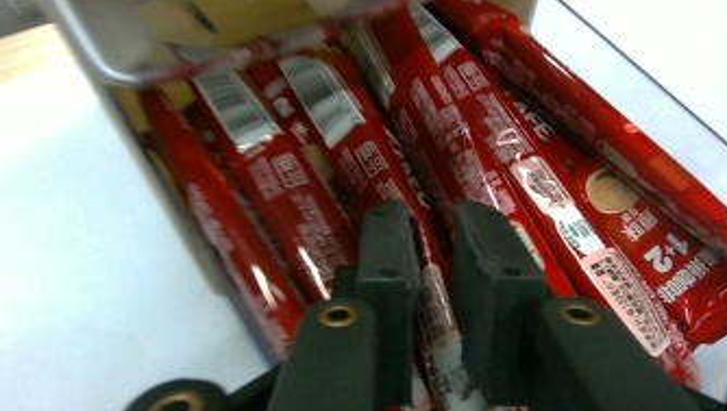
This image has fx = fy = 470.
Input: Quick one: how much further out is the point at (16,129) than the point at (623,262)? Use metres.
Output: 0.126
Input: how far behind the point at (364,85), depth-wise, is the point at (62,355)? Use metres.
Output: 0.024
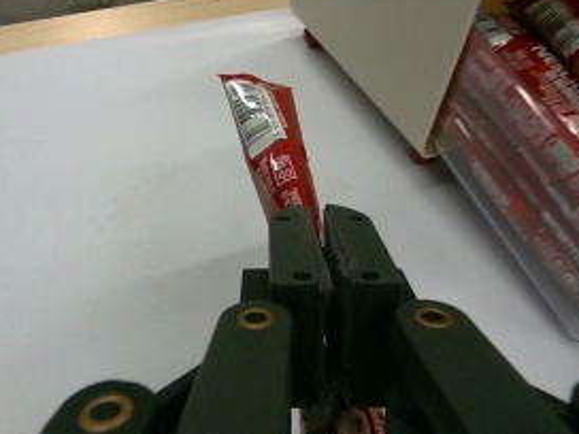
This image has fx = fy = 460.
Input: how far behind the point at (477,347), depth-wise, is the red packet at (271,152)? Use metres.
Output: 0.077
